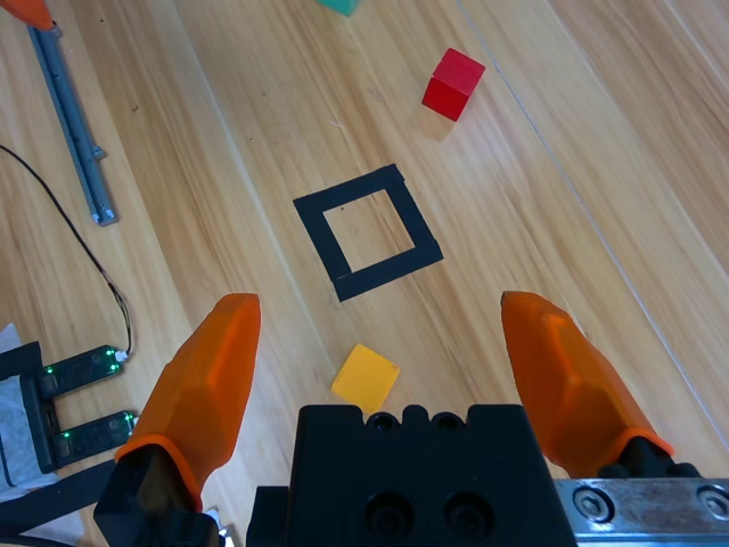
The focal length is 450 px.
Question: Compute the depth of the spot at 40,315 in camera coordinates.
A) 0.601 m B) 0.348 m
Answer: B)

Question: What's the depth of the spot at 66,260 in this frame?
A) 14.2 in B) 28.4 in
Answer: A)

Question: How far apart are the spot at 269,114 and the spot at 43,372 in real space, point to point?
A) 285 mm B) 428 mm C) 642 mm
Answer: A)

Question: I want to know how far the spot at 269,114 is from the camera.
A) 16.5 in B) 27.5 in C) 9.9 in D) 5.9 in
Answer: A)

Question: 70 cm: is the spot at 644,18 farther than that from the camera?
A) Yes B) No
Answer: B)

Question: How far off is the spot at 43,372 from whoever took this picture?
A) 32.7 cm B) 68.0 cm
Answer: A)

